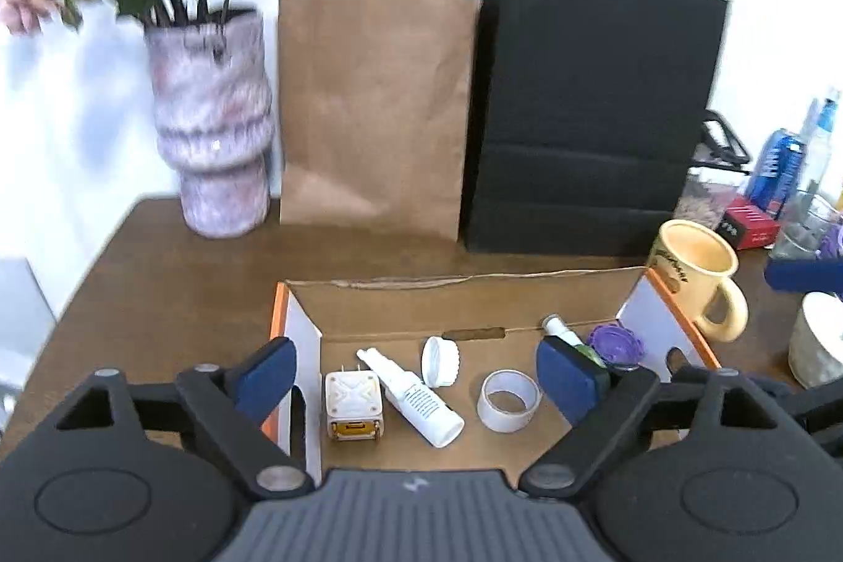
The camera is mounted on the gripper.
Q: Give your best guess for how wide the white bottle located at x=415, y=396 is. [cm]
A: 2.8cm
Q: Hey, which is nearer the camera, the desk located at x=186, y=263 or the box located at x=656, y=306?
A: The box
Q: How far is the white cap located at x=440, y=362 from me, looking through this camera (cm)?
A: 33.3cm
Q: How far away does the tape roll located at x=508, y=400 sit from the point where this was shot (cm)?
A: 34.5cm
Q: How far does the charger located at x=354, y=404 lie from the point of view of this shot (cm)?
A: 30.1cm
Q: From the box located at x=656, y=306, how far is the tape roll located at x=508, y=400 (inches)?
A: 6.3in
